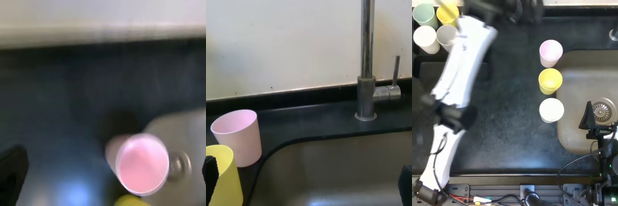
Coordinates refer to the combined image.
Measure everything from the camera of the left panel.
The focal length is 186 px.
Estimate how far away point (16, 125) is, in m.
0.260
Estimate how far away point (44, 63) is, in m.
0.275
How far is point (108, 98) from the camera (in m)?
0.313
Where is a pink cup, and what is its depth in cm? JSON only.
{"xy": [141, 163], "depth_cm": 25.4}
